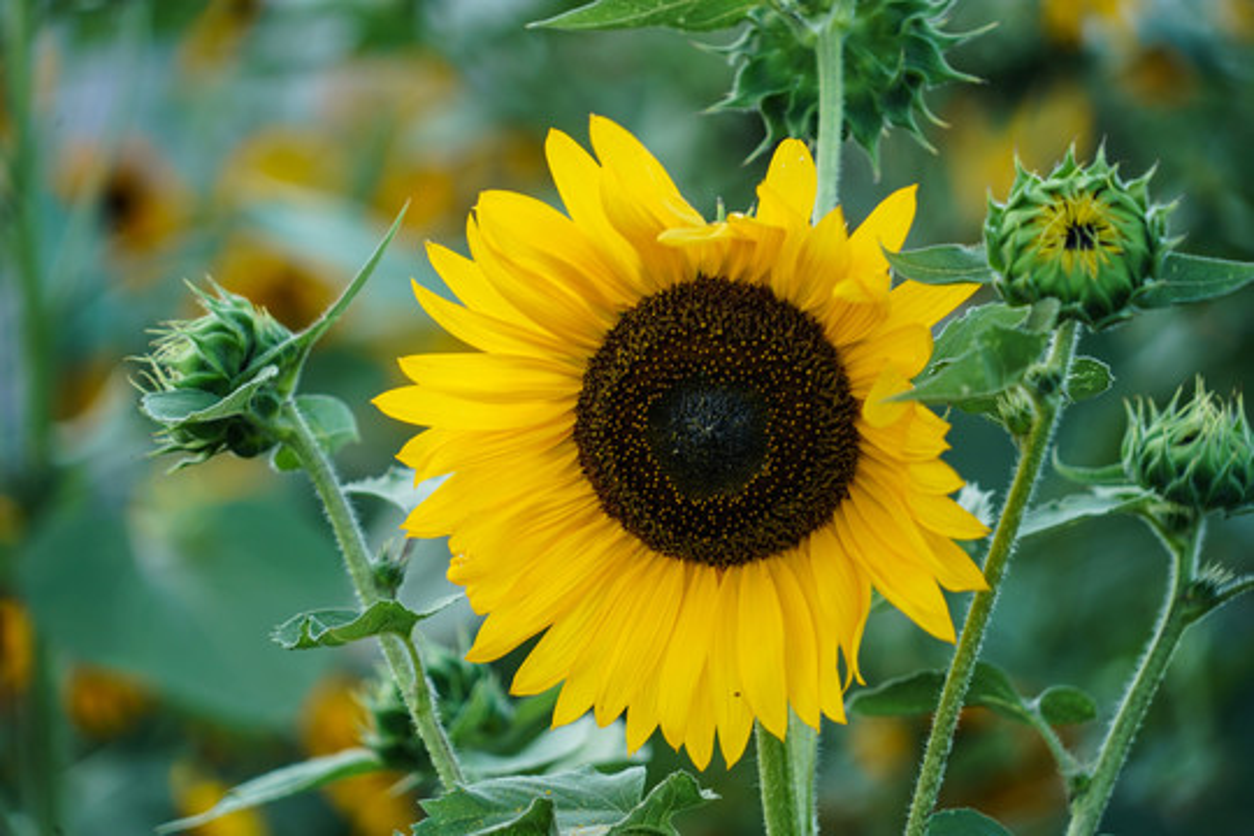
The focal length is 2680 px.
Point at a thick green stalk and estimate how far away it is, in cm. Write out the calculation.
Location: (368, 593)
Opposite edges: (289, 402), (456, 783)
Apparent size = sqrt((456 - 289)**2 + (783 - 402)**2) = 416 px
Real size ~ 9.5 cm
Depth = focal length * real size / apparent size = 2680 * 9.5 / 416 = 61.2 cm
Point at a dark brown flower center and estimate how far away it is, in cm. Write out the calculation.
Location: (718, 423)
Opposite edges: (642, 300), (793, 546)
Apparent size = sqrt((793 - 642)**2 + (546 - 300)**2) = 289 px
Real size ~ 7.1 cm
Depth = focal length * real size / apparent size = 2680 * 7.1 / 289 = 65.8 cm
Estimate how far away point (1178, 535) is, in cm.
64.5
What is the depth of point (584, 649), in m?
0.633
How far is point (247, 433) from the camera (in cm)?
62.6
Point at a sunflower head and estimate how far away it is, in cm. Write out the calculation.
Location: (683, 444)
Opposite edges: (558, 133), (786, 728)
Apparent size = sqrt((786 - 558)**2 + (728 - 133)**2) = 637 px
Real size ~ 15.1 cm
Depth = focal length * real size / apparent size = 2680 * 15.1 / 637 = 63.5 cm
